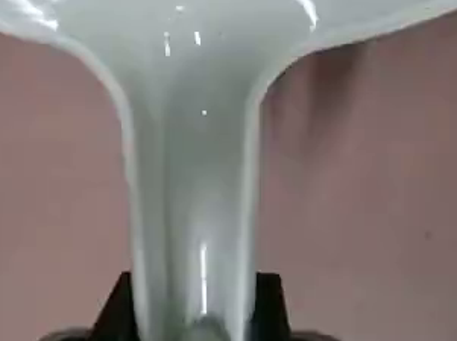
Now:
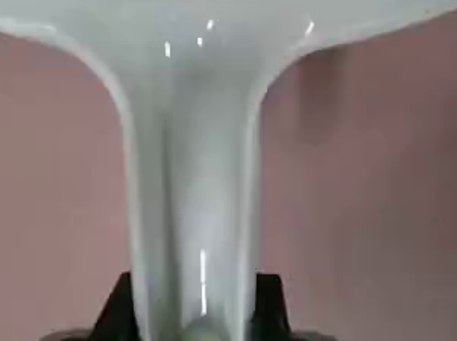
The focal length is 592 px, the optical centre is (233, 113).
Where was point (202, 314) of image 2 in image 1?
moved
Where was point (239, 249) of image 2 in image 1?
moved
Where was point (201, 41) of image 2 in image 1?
moved
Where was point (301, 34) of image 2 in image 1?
moved
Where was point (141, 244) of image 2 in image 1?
moved
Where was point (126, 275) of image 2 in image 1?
on the gripper
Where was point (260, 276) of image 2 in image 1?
on the gripper
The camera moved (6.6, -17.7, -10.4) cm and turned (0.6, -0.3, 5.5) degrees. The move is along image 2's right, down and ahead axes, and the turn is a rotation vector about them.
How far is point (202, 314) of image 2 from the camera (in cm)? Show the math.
In image 1: it moved, so can't triangulate
Depth by eye ≈ 14.0 cm
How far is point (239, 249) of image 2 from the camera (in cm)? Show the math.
In image 1: it moved, so can't triangulate
Depth by eye ≈ 13.3 cm
